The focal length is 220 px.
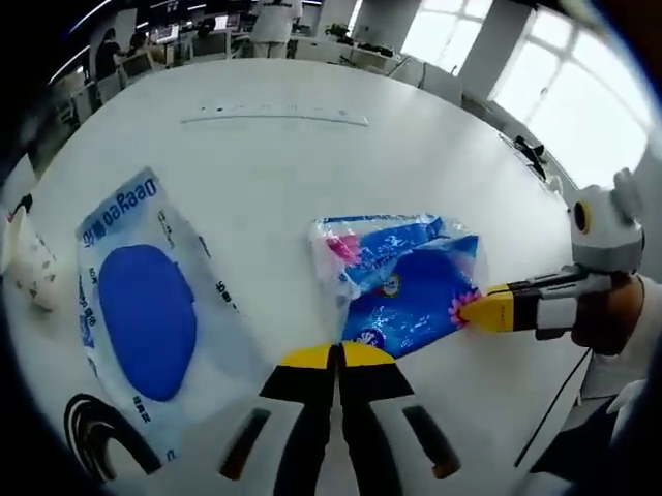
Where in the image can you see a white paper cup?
(31, 272)

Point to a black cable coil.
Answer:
[95,434]

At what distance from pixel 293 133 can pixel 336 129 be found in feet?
0.214

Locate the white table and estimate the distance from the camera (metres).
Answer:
(310, 176), 0.200 metres

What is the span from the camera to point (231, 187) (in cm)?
17.0

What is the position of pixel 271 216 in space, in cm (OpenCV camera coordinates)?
(-5.2, -2.3, 16.4)

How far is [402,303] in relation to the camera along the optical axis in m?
0.145

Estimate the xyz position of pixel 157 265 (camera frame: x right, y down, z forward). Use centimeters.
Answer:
(-11.7, 1.2, 10.6)

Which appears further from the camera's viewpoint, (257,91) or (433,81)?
(433,81)

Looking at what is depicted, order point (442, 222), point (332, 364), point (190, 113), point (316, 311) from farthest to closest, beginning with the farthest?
point (190, 113) → point (442, 222) → point (316, 311) → point (332, 364)

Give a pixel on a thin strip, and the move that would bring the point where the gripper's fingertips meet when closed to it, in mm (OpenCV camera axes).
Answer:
(274, 112), offset (-90, -247, 141)

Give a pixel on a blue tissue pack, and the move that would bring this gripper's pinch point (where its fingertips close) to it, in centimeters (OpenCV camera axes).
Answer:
[405,285], offset (5.2, -2.2, 2.6)

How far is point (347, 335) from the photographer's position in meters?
0.124

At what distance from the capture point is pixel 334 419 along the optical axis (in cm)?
9.5

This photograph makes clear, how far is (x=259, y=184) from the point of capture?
0.180 metres

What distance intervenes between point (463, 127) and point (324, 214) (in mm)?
652

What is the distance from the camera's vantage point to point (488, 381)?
0.411 feet

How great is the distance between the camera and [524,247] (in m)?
0.251

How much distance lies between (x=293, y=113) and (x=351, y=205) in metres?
0.195

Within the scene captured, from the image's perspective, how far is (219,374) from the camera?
0.301 ft

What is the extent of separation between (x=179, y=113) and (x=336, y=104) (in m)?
0.273

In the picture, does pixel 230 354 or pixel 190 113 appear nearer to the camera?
pixel 230 354
